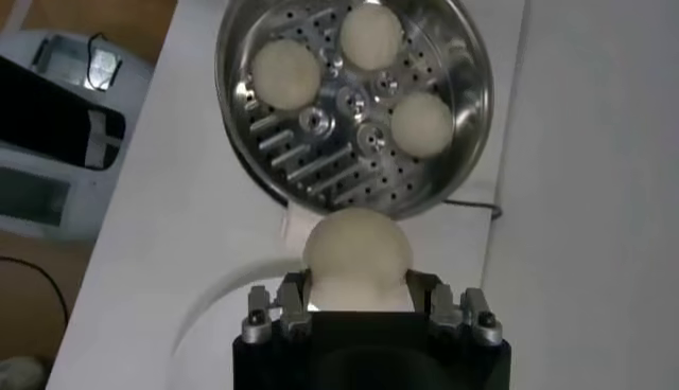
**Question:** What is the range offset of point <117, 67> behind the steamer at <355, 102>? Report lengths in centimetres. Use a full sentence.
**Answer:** The front-to-back separation from the steamer at <355, 102> back to point <117, 67> is 56.7cm.

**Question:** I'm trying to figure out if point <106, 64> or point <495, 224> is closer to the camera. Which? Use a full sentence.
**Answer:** Depth-wise, of point <106, 64> and point <495, 224>, the nearer is point <495, 224>.

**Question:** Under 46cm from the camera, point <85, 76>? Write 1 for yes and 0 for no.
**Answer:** 0

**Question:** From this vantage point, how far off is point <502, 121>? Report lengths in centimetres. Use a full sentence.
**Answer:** From the lens, point <502, 121> is about 64.5cm away.

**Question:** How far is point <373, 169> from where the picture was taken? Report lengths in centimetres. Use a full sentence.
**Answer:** The camera is separated from point <373, 169> by 42.8cm.

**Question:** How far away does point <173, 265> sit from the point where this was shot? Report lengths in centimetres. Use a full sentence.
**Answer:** From the viewpoint of this photo, point <173, 265> is 49.2cm away.

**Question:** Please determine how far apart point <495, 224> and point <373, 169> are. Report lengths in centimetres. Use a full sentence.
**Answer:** From point <495, 224> to point <373, 169> it is 30.9cm.

